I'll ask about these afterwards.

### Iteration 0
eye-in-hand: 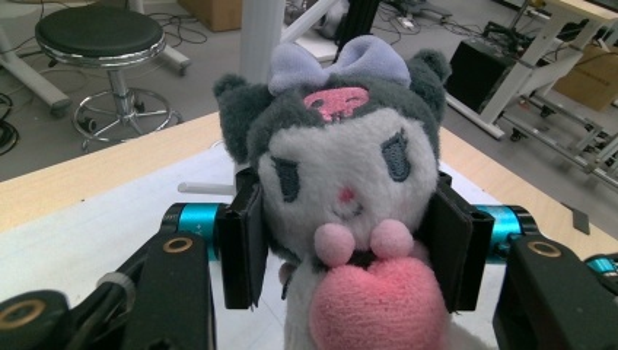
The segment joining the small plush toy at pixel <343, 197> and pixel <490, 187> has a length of 473mm.
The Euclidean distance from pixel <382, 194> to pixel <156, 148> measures 376mm.

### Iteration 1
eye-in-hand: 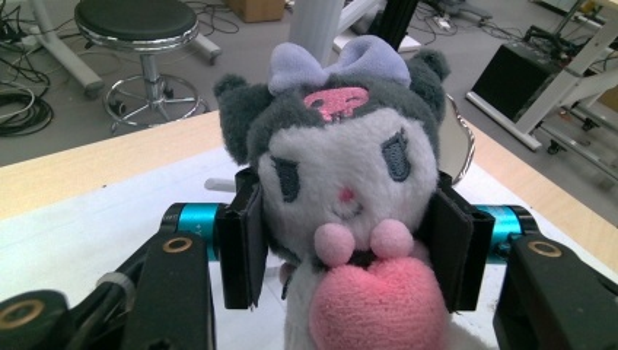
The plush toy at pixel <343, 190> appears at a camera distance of 73mm.

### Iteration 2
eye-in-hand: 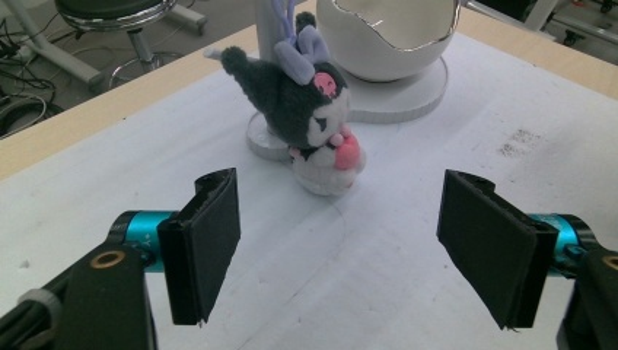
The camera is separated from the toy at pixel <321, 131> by 213mm.
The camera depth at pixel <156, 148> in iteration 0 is 387mm.

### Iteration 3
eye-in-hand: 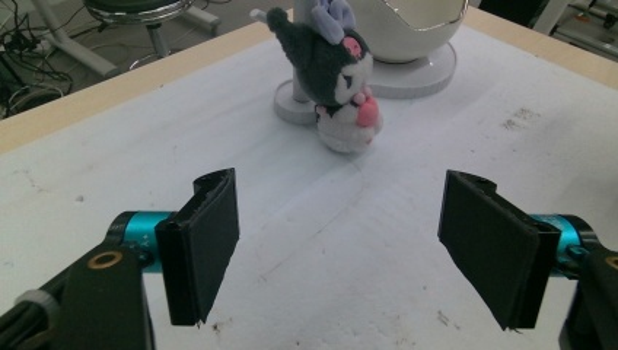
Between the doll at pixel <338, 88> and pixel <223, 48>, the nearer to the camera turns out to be the doll at pixel <338, 88>.
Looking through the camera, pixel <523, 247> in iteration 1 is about 67mm away.
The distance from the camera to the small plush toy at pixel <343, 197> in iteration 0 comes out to 72mm.
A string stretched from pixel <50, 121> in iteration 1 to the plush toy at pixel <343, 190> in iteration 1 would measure 1443mm.
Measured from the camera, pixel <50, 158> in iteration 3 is 273mm away.
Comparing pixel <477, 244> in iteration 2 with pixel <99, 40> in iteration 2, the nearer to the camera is pixel <477, 244> in iteration 2.
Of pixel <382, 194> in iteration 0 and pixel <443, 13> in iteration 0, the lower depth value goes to pixel <382, 194> in iteration 0.
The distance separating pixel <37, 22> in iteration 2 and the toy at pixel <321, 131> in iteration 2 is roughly 2077mm.
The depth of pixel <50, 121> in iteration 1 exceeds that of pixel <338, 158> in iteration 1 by 1069mm.
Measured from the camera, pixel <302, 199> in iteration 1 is 76mm away.
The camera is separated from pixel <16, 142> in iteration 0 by 1113mm.
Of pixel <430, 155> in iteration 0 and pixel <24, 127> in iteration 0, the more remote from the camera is pixel <24, 127> in iteration 0.
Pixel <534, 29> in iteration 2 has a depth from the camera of 1636mm.
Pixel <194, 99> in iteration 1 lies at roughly 1319mm from the camera.
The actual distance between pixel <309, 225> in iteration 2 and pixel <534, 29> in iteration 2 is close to 1991mm.
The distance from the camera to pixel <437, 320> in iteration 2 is 206mm.
